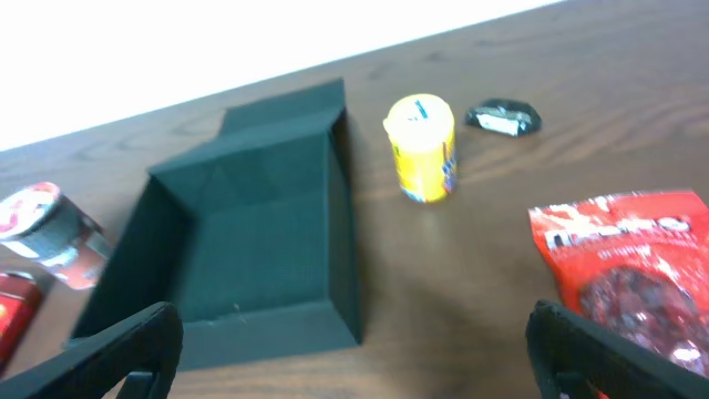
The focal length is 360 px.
shift to point the gripper at the can @ column 419, row 122:
right: 55 mm / up: 4 mm
end effector lateral offset to the red snack bag @ column 624, row 245:
right: 190 mm
forward end effector travel left to the red snack bag @ column 624, row 245:
143 mm
